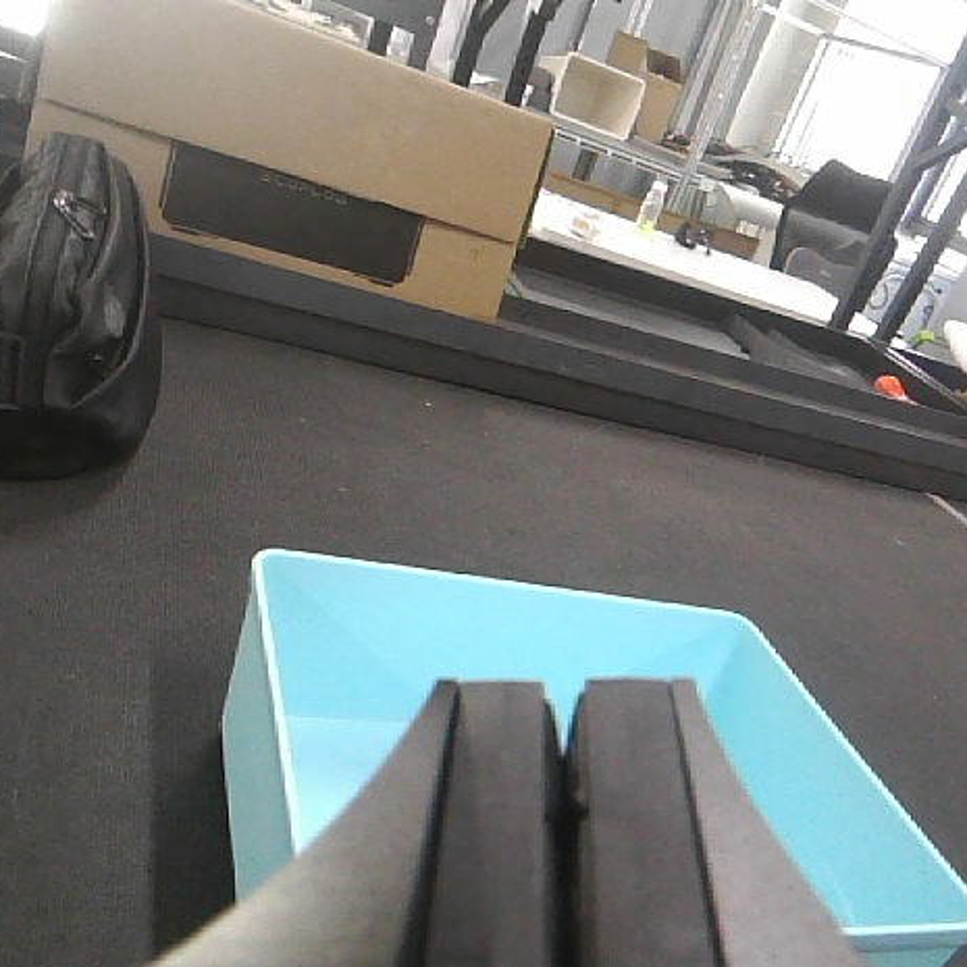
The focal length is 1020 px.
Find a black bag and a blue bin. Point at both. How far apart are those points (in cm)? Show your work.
Black bag: pixel (42, 385), depth ≈ 65.2 cm
Blue bin: pixel (348, 639), depth ≈ 56.3 cm
Offset across the image ≈ 25.4 cm
Depth offset = 65.2 - 56.3 = 8.9 cm
Distance = sqrt(offset across the image^2 + depth offset^2) = sqrt(25.4^2 + 8.9^2) = 26.9 cm
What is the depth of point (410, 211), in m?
1.100
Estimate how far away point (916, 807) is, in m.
0.716
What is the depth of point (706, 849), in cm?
8.7
